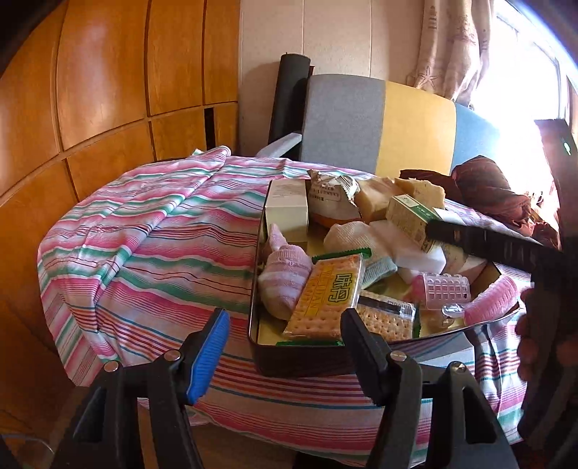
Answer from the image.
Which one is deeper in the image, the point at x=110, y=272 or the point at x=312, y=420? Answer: point at x=110, y=272
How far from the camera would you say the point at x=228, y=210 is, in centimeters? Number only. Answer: 33.3
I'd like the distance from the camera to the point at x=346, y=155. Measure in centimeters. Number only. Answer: 94.5
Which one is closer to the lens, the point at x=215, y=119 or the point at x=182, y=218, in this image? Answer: point at x=182, y=218
